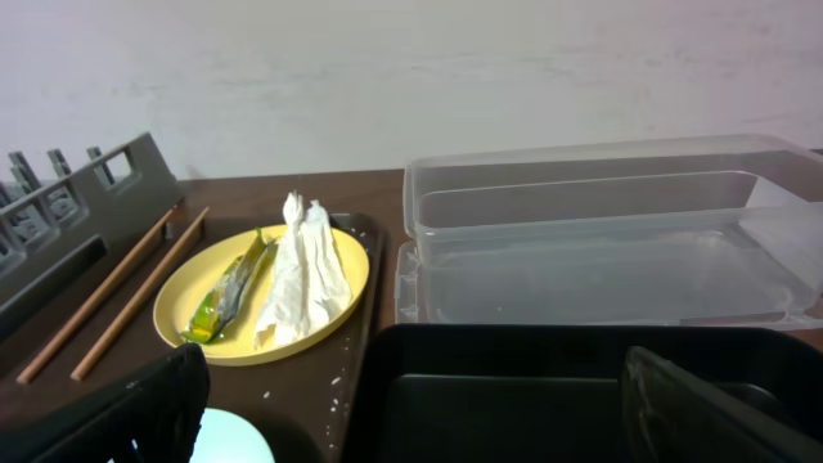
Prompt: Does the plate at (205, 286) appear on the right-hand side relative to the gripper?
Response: No

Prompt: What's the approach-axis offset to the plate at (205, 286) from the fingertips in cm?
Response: Around 25.6 cm forward.

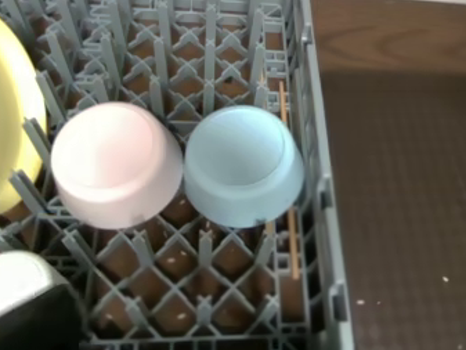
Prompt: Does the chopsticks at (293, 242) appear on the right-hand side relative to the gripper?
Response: Yes

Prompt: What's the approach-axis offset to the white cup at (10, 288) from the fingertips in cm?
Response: Around 15.7 cm forward.

